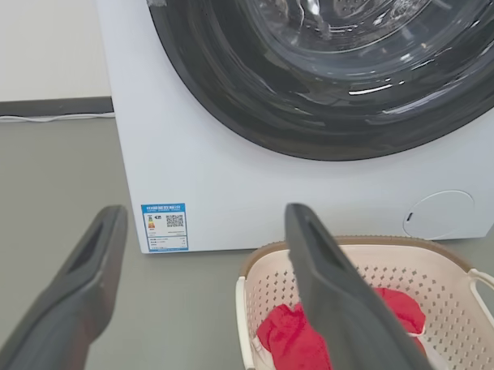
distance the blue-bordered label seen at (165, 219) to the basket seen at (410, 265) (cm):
38.0
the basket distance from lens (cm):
55.3
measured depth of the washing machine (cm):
49.6
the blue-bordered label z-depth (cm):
67.4
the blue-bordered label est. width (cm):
7.1
